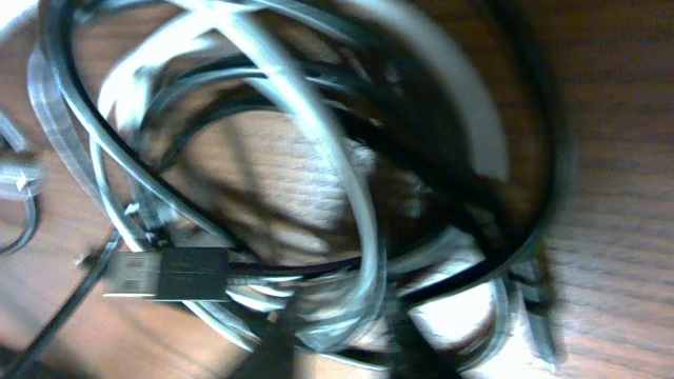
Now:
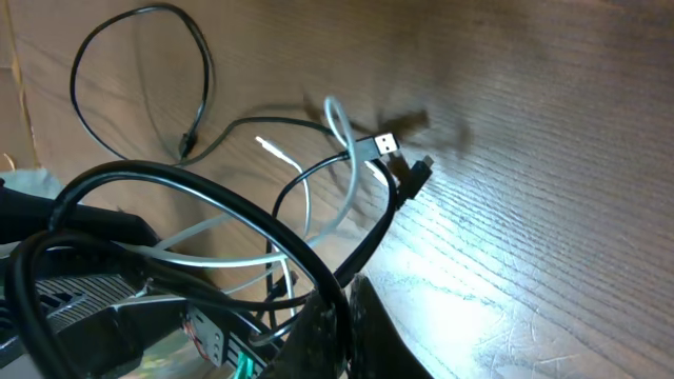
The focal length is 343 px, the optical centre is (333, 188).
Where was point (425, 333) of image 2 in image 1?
out of view
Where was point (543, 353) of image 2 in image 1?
out of view
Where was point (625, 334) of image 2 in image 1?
out of view
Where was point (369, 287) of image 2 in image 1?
on the gripper
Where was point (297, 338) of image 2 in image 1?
on the gripper
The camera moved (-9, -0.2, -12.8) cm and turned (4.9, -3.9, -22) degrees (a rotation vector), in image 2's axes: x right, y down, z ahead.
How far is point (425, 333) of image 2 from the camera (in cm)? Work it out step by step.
In image 1: out of view, so can't triangulate
Depth by eye ≈ 26.8 cm
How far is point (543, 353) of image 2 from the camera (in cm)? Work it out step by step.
In image 1: out of view, so can't triangulate
Depth by eye ≈ 21.9 cm
